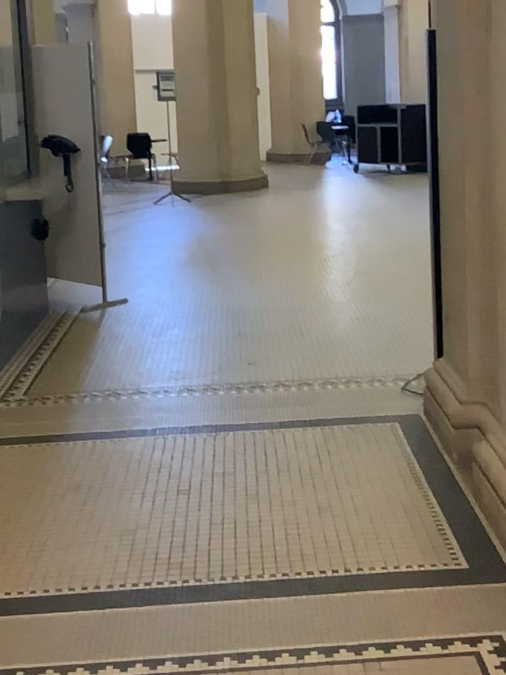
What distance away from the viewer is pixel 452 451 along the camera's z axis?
4466 mm

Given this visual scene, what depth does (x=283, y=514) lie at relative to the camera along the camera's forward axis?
414 cm

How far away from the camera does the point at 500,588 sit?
138 inches

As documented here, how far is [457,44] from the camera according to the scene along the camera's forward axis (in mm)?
4435

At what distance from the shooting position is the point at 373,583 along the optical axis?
11.7 feet

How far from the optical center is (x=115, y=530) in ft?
13.3

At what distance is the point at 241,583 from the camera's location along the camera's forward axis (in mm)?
3623

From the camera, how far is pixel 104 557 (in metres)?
3.86

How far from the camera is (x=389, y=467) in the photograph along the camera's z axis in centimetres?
456
